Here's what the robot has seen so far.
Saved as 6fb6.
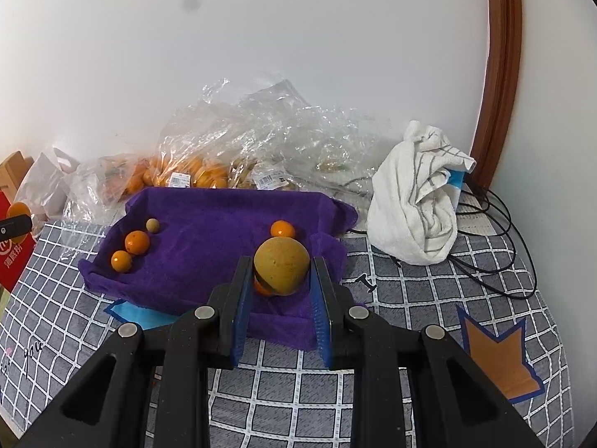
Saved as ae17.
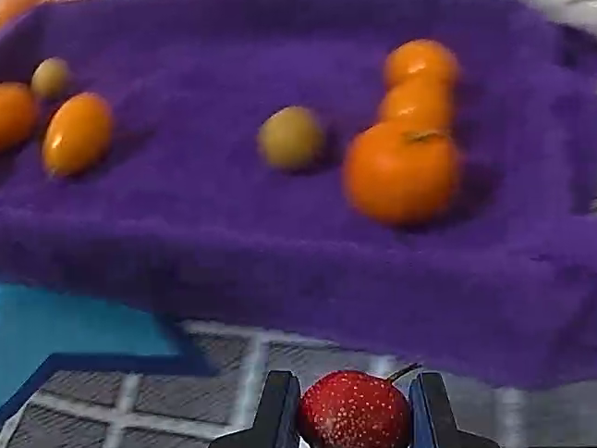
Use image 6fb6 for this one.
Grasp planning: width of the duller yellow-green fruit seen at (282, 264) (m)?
0.026 m
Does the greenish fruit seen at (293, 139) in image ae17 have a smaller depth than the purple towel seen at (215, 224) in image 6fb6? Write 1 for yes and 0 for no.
1
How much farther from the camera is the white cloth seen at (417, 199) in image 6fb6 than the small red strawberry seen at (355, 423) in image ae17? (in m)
0.202 m
